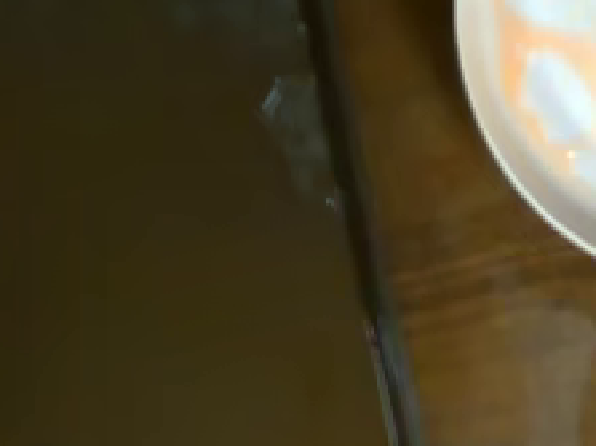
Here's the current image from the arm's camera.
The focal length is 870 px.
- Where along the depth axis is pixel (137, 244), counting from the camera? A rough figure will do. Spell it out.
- three hundred thirty-two millimetres
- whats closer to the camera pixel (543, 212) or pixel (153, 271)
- pixel (543, 212)
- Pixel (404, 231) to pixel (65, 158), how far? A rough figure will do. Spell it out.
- one hundred thirty millimetres
